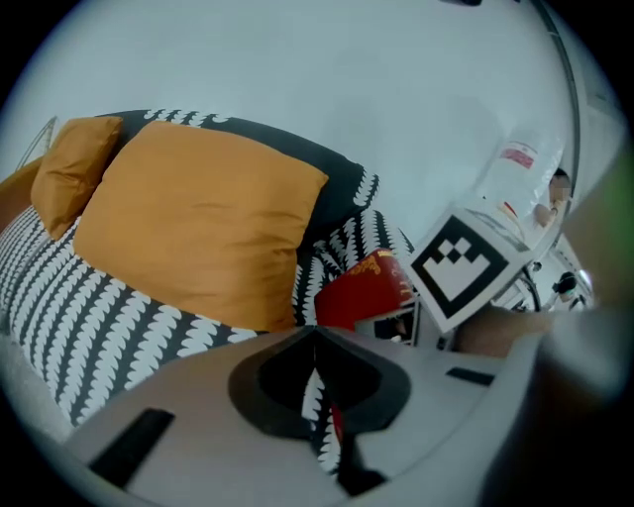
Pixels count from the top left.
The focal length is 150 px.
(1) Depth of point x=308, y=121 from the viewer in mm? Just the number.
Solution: 333
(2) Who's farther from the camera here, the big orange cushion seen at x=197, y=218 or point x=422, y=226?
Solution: point x=422, y=226
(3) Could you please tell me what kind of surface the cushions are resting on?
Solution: A bed with patterned bedding
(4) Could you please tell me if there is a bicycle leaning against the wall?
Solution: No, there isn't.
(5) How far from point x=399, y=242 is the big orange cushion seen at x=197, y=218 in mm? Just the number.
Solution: 376
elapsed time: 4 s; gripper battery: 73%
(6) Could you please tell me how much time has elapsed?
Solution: The elapsed time is 4 s.
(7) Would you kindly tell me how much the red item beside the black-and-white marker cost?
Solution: I'm sorry, but the photo can't show what it cost.
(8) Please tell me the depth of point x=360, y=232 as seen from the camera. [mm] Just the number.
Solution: 383
